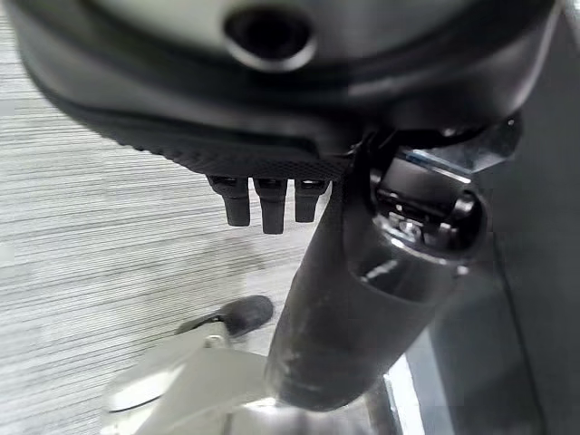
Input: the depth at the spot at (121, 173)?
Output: Approx. 54.9 centimetres.
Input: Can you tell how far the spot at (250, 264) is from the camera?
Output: Approx. 59.5 centimetres.
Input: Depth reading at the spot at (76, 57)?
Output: Approx. 4.7 centimetres.
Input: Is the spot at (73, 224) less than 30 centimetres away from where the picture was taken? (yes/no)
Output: No.
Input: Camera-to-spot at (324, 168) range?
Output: Approx. 8.0 centimetres.
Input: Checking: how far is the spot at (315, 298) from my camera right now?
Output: Approx. 8.9 centimetres.
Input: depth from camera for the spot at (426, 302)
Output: Approx. 7.6 centimetres.
